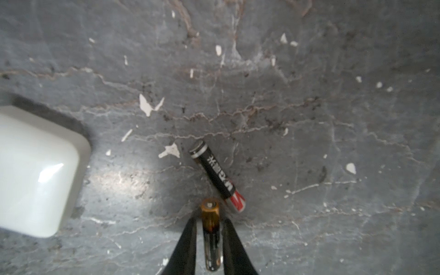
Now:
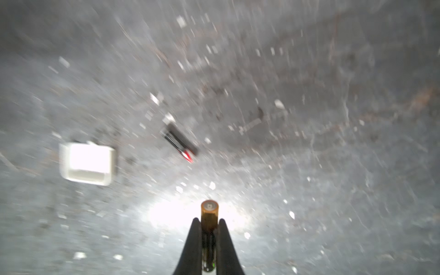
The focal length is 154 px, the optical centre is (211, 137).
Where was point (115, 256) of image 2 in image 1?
out of view
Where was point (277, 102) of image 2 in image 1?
[350, 166]
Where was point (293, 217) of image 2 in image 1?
out of view
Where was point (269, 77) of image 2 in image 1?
[355, 127]
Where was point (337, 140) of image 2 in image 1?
[390, 224]
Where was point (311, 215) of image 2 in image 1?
out of view
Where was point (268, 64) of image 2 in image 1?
[363, 106]
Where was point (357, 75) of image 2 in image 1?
out of view
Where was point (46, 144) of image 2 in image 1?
out of view
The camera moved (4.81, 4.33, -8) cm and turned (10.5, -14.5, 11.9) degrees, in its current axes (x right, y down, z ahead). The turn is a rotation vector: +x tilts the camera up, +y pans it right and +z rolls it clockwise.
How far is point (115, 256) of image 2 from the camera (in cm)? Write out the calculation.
In image 1: out of view, so can't triangulate
Estimated depth: about 18.6 cm
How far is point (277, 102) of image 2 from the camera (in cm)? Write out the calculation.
In image 1: (350, 166)
Lens distortion: small
Without the rotation = (350, 166) rotated by (-10.5, 14.5, -11.9) degrees = (462, 165)
Parallax in x = 462 - 277 = 185 px
Pixels from centre = 462 - 211 = 251 px
Depth = (focal length * move right - pixels from centre * move ahead) / parallax = (154 * 4.81 - 251 * (-8)) / 185 = (740.74 - (-2008)) / 185 = 2748.74 / 185 = 14.9 cm
